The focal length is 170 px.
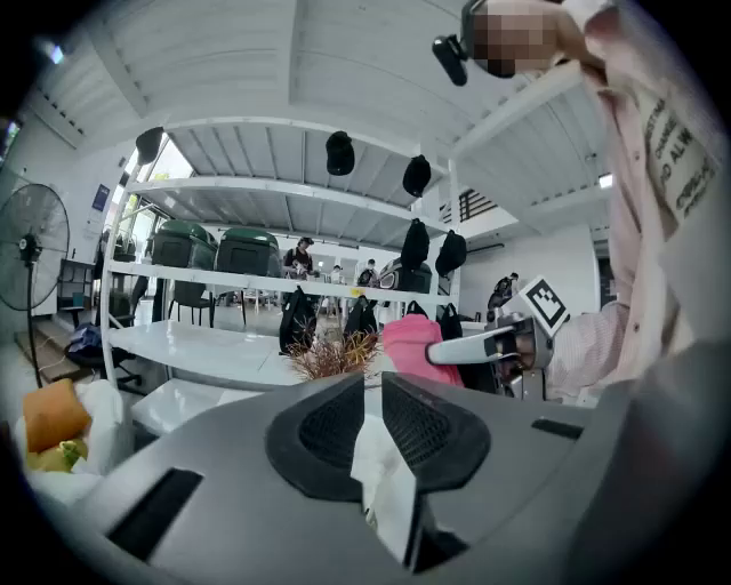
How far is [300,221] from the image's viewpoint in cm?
103.2

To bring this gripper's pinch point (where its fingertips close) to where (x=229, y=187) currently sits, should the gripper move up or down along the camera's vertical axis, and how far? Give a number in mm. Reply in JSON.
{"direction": "up", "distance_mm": 504}

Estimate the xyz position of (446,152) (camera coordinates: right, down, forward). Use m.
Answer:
(0.898, -1.605, 1.585)

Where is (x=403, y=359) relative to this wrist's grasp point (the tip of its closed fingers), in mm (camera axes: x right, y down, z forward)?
(34, 28, 85)

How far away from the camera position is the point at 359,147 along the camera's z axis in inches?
32.72

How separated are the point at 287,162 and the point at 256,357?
4.054ft

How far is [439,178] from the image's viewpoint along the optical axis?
1007 millimetres

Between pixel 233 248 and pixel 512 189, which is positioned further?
pixel 512 189

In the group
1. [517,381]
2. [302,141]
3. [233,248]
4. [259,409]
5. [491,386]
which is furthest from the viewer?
[302,141]

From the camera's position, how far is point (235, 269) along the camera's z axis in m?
0.67

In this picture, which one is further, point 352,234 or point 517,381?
point 352,234

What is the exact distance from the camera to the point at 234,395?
1.280 feet

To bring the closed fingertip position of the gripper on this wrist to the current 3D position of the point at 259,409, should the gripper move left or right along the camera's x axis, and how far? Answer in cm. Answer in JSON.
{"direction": "left", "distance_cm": 5.8}

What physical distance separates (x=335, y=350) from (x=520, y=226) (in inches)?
170.56

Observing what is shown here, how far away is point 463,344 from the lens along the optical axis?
0.17 meters

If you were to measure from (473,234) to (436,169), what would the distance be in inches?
137.77

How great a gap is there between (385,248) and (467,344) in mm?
1336

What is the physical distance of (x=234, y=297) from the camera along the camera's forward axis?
11.949 feet

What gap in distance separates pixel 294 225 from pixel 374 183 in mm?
669

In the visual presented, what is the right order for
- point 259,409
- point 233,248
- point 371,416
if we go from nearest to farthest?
point 259,409
point 371,416
point 233,248

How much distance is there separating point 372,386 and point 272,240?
0.80 metres

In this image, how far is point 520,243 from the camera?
10.545 feet

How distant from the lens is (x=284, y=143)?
0.78 m

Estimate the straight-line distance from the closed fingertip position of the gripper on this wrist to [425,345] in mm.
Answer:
99

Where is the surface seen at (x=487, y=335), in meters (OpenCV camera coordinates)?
(0.129, 0.049, 0.164)

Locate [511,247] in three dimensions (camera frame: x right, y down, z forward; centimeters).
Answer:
(347.2, -105.8, 343.7)

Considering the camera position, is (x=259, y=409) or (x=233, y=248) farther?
(x=233, y=248)
